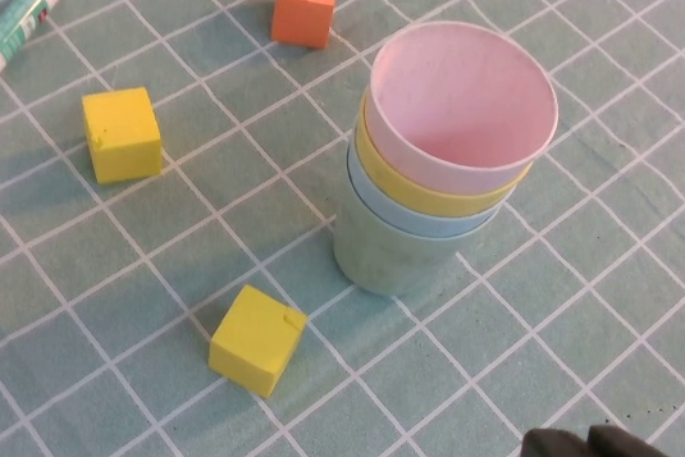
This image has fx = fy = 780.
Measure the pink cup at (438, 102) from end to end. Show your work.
True size ≈ 7.6 cm
Edge pixels: (372, 80), (549, 139)
Size in the image = √((549 - 372)² + (139 - 80)²) = 187 px
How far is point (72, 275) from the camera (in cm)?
41.1
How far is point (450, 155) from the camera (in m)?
0.374
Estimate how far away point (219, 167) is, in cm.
45.1
